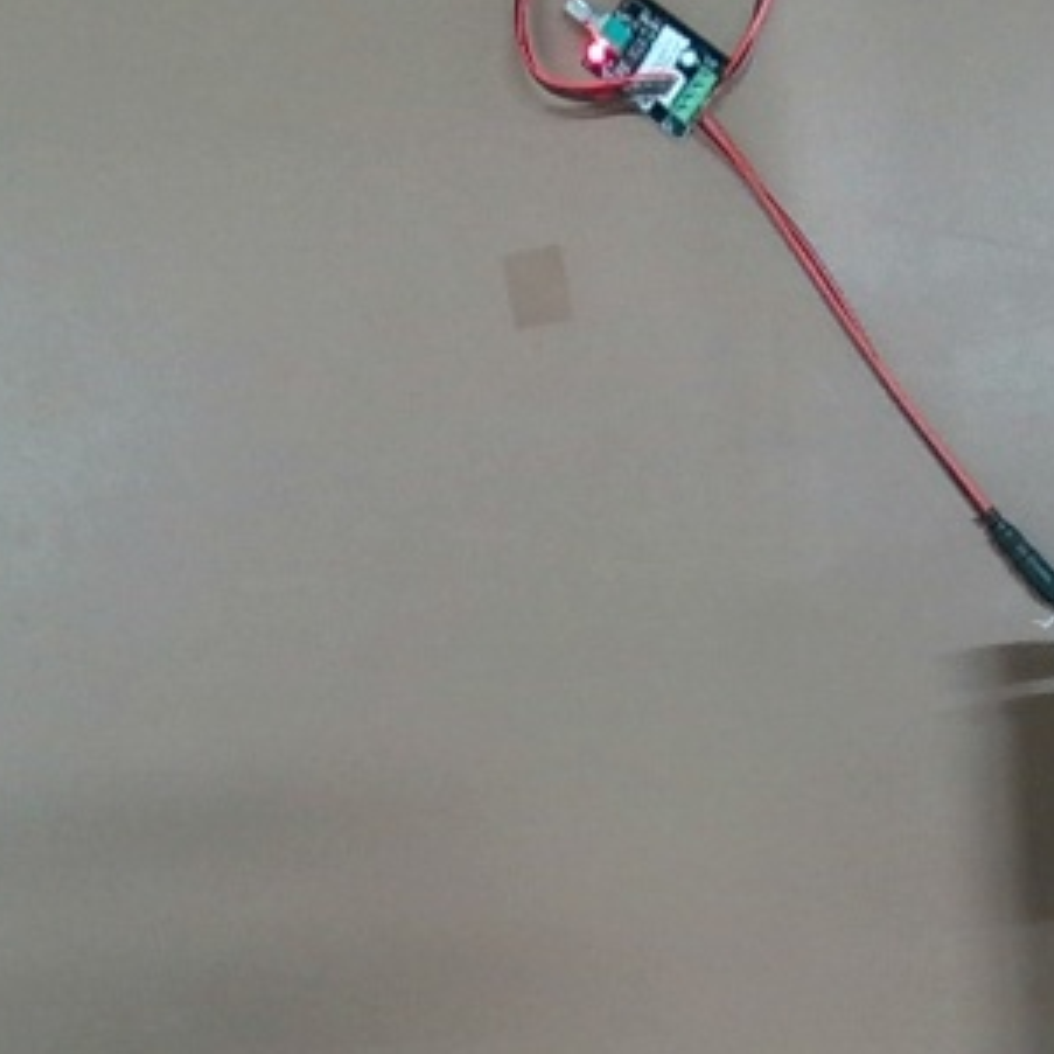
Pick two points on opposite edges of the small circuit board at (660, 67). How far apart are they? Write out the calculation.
Real size ≈ 6.5 cm
Endpoints: (575, 2), (709, 104)
Apparent size = √((709 − 575)² + (104 − 2)²) = 168 px
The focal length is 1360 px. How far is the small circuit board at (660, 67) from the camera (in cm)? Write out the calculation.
Depth = focal length × real size / apparent size = 1360 × 6.5 / 168 = 52.6 cm
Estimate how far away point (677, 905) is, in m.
0.57
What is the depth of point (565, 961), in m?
0.57
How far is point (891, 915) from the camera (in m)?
0.57
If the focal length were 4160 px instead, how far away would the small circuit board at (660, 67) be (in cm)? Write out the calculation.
Depth = focal length × real size / apparent size = 4160 × 6.5 / 168 = 161.0 cm
